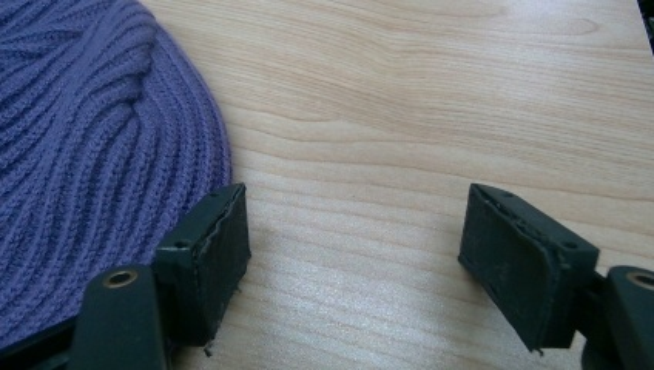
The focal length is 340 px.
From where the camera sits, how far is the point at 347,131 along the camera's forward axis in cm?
12.8

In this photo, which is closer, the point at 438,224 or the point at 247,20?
the point at 438,224

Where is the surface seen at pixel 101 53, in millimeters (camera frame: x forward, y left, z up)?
(130, 88, 51)

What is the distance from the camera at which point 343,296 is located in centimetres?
9.7

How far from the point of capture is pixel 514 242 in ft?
0.23

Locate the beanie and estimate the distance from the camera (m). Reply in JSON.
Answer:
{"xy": [94, 154], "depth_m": 0.109}

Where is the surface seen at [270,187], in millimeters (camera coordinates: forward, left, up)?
(116, 19, -1)

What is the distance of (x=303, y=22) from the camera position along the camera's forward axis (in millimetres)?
162

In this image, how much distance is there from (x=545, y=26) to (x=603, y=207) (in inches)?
3.81

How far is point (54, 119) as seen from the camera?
104 mm

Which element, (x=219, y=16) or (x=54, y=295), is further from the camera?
(x=219, y=16)

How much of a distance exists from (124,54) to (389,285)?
0.13 m

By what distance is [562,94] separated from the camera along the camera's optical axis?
0.448ft

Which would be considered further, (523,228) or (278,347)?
(278,347)

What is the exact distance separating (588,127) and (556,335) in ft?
0.33

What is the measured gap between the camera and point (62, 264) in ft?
0.28

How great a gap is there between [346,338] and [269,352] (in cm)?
2.1

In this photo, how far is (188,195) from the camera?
0.309 ft
